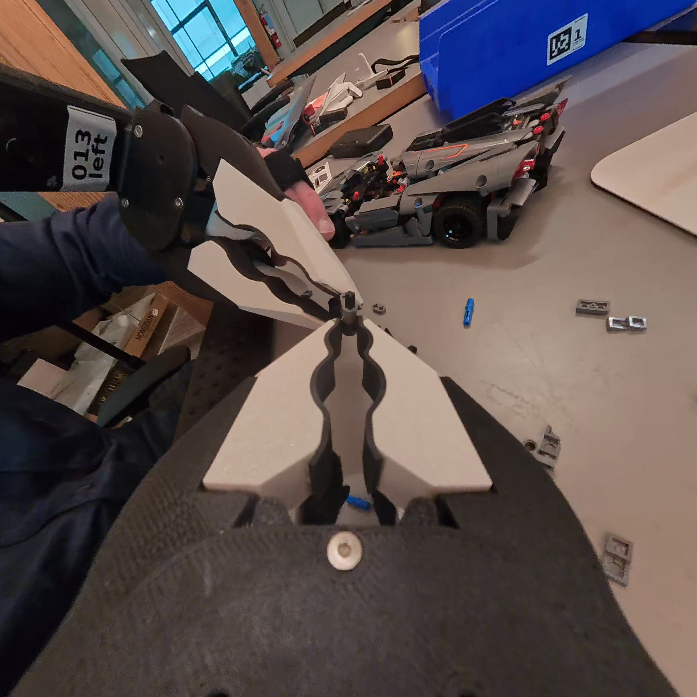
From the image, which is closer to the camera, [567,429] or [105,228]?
[567,429]

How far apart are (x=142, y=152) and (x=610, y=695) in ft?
0.803

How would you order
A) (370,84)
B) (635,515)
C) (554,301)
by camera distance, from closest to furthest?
1. (635,515)
2. (554,301)
3. (370,84)

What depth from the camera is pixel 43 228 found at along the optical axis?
1.116 ft

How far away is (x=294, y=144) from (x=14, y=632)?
822mm

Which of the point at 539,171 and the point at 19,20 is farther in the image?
the point at 19,20

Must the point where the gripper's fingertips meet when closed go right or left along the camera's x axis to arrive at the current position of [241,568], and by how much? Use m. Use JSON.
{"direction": "left", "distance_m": 0.018}

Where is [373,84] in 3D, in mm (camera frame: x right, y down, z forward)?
(58, -602, 667)

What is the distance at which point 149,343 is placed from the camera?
2.191 m

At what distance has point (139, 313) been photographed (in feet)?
7.178

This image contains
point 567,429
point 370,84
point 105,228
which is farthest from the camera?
point 370,84

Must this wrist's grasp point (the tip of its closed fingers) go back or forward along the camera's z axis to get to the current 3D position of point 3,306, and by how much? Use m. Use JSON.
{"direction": "forward", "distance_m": 0.169}

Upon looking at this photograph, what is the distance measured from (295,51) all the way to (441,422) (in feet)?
8.017

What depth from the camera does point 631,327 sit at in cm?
16.8

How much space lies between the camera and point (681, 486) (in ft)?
0.415

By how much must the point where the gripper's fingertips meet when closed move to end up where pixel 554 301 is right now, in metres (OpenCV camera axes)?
(0.142, -0.017, 0.050)

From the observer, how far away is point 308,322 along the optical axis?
0.530 ft

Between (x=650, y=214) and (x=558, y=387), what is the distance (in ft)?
0.506

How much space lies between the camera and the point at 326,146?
613mm

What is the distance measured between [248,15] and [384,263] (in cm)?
514.6

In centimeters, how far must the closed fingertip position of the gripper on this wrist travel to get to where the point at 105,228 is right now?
35.9

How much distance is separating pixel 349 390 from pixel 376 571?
19.0 cm

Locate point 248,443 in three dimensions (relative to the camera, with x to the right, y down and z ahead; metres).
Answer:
(-0.025, 0.024, 0.072)

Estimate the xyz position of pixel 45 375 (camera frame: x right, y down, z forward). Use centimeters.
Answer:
(-204.4, 18.3, 197.6)

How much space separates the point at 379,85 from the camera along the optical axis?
60.5 cm

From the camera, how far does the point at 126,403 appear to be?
0.575 m

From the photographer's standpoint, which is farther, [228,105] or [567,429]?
[228,105]
